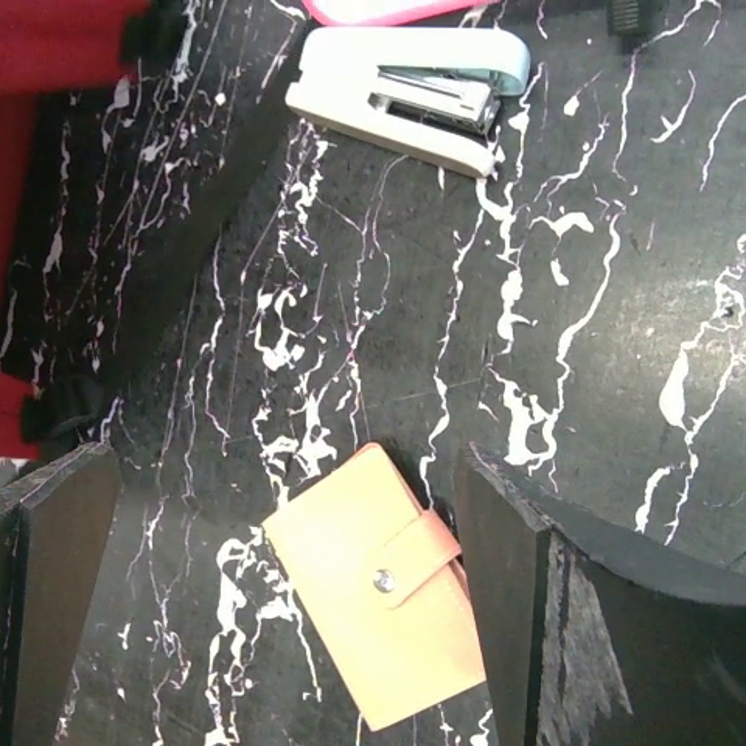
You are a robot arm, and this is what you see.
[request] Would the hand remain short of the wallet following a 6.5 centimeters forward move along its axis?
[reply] no
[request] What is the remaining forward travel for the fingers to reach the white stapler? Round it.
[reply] 20 centimeters
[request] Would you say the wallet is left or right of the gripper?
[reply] right
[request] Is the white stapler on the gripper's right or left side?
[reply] right
